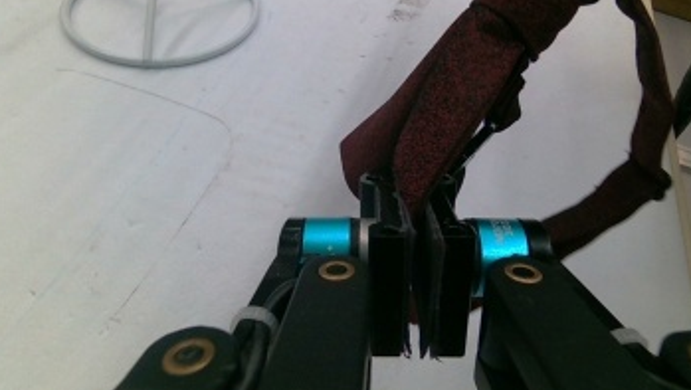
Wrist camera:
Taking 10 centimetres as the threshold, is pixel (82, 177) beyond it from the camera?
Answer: Yes
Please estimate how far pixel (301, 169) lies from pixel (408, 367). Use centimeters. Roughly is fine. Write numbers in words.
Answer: Twelve centimetres
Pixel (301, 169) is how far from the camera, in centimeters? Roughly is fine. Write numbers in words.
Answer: Twenty-five centimetres
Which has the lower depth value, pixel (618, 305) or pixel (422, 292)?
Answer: Pixel (422, 292)
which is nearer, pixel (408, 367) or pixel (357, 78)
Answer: Pixel (408, 367)
